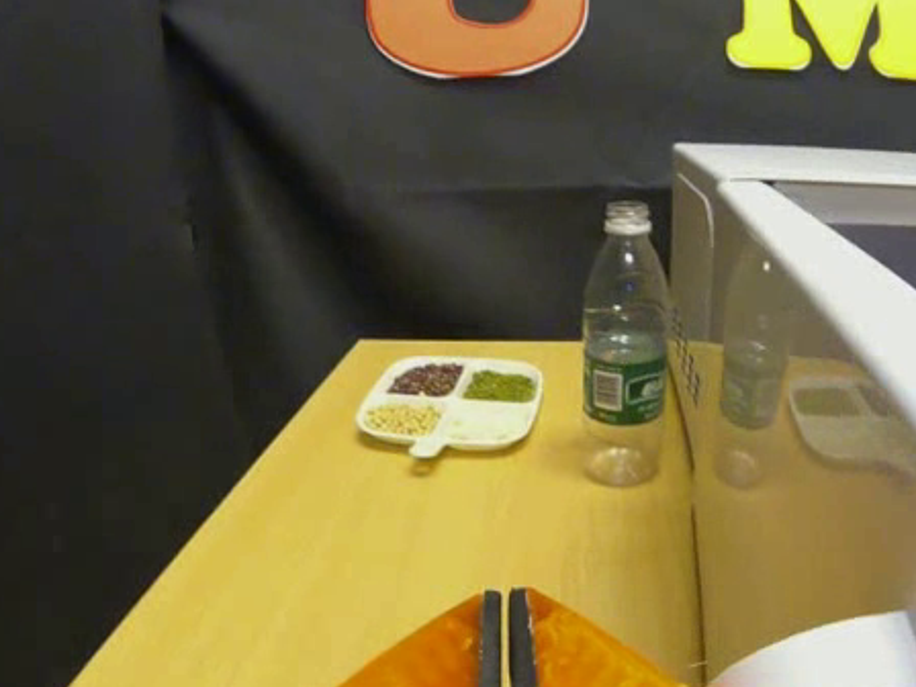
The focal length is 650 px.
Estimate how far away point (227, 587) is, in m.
0.350
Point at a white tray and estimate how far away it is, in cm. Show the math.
Location: (477, 426)
Edges: (360, 406), (538, 406)
Apparent size = 538 - 360 = 178 px
Real size ≈ 16.3 cm
Distance from the camera = focal length · real size / apparent size = 650 · 16.3 / 178 = 59.5 cm
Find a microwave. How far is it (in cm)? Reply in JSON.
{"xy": [867, 647], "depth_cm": 9.7}
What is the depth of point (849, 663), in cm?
9.5
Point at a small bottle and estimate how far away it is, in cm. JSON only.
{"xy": [622, 293], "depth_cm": 44.4}
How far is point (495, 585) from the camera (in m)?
0.369
